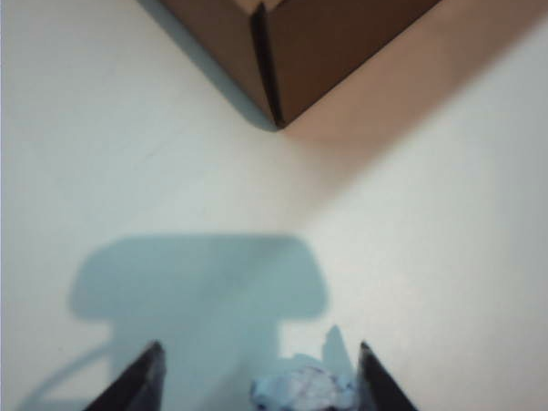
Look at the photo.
Operator: Give the depth of the box seen at 288,35 relative to the camera.
Robot: 106 mm
Operator: how much do i slide the jaws over and up or down so they're lined up on the box seen at 288,35
Robot: Right by 6 mm, then up by 63 mm
